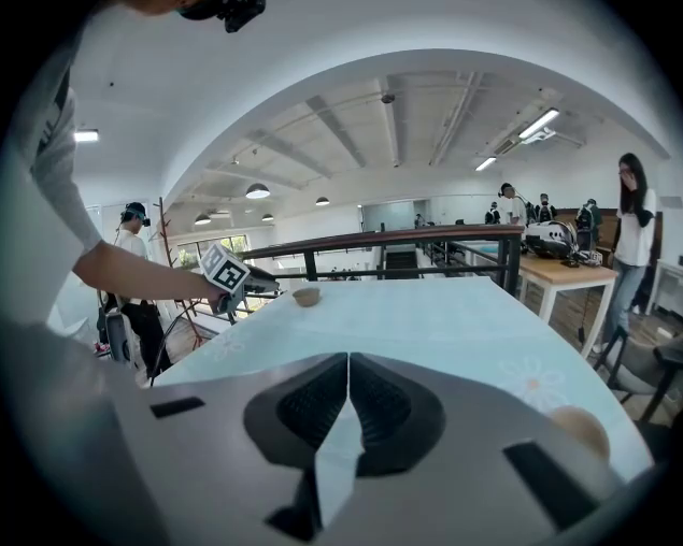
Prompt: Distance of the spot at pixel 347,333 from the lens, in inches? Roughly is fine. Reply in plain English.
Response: The spot at pixel 347,333 sits 17 in from the camera.

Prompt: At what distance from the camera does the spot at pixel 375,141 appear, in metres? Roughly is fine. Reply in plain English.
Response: The z-distance from the camera to the spot at pixel 375,141 is 4.02 m.

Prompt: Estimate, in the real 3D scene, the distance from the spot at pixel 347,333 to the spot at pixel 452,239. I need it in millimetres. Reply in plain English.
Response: The distance of the spot at pixel 347,333 from the spot at pixel 452,239 is about 743 mm.

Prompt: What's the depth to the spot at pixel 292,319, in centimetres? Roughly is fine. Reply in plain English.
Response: From where the picture was taken, the spot at pixel 292,319 is about 55 cm away.

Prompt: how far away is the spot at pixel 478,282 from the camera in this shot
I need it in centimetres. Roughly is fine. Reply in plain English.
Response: Measured from the camera, the spot at pixel 478,282 is 60 cm away.

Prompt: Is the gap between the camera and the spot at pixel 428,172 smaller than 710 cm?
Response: Yes

